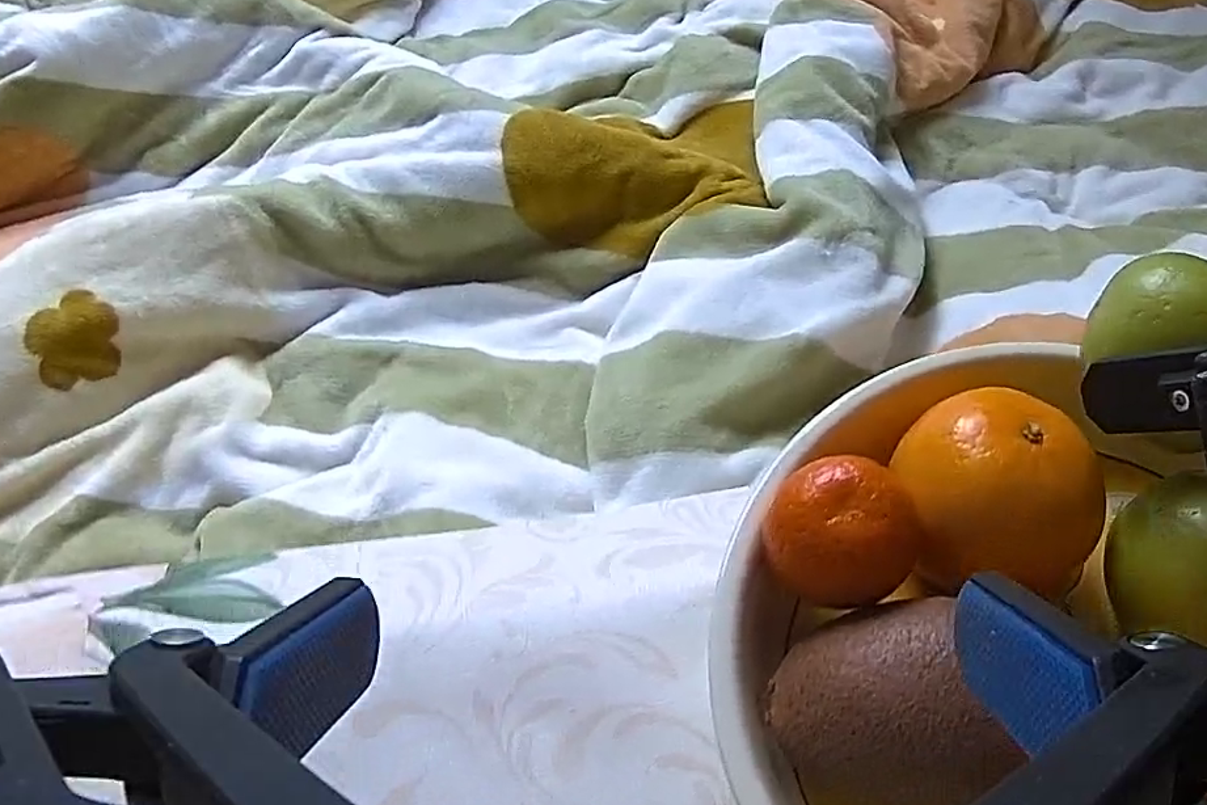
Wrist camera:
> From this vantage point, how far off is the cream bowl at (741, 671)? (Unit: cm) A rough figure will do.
21 cm.
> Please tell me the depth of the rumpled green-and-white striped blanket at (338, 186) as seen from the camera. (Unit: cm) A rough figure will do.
60 cm.
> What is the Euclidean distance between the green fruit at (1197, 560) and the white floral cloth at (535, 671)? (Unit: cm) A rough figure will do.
17 cm.
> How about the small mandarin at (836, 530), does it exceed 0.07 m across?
No.
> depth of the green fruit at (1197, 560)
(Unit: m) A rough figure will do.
0.21 m.
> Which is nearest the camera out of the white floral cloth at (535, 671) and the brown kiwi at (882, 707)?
The brown kiwi.
